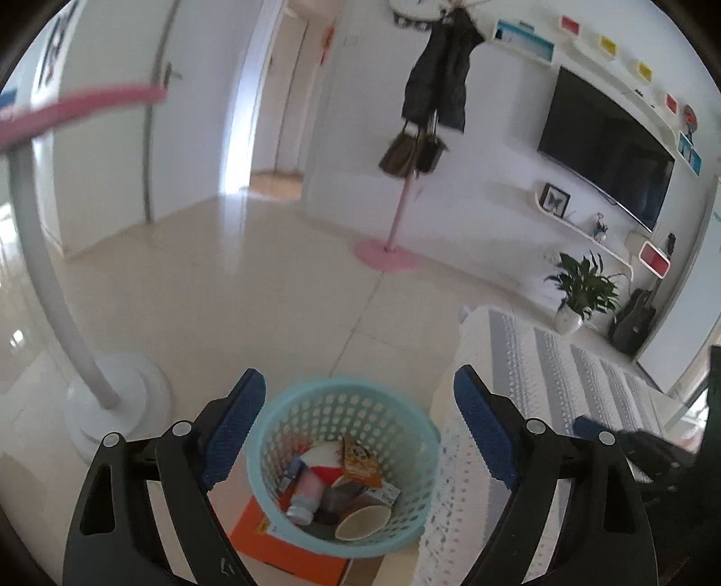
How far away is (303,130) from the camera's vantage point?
274.9 cm

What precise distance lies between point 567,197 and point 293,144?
284.9cm

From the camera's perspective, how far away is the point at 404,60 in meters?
1.159

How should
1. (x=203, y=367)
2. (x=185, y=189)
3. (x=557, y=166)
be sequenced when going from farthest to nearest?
(x=185, y=189) → (x=557, y=166) → (x=203, y=367)

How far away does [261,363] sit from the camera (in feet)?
2.604

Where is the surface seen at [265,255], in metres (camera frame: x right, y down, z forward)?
(-0.479, -0.212, 1.323)

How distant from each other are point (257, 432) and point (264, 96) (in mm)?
3073

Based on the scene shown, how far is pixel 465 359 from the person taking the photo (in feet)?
1.454

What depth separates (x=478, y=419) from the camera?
0.092 metres

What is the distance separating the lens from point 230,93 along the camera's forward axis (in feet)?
4.790

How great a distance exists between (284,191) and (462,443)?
2461 mm

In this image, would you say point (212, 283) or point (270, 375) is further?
point (212, 283)

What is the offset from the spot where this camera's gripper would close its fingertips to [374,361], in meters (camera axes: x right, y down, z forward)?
(0.045, 0.177, 0.784)

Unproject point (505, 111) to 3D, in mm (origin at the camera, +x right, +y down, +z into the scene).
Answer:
(813, -1052, 1146)

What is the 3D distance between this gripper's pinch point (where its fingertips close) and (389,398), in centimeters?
30.7

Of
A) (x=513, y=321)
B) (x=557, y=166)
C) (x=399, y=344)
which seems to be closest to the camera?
(x=513, y=321)

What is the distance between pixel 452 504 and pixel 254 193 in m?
2.428

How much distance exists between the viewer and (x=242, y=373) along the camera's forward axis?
74.7 centimetres

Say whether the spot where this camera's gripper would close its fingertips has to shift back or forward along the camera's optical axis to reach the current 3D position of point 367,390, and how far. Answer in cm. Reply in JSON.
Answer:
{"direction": "forward", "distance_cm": 28.5}

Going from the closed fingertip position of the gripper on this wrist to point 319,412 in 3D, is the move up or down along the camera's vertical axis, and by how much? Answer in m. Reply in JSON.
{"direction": "down", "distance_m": 0.153}

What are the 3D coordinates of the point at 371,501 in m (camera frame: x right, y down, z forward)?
(0.018, 0.327, 0.358)

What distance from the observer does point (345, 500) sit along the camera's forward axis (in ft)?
1.238

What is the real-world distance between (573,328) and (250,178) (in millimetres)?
3061

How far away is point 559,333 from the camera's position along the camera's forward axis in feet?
4.542

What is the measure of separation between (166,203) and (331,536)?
6.334 ft

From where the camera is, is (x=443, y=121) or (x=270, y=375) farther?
(x=443, y=121)

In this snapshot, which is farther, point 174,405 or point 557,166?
point 557,166
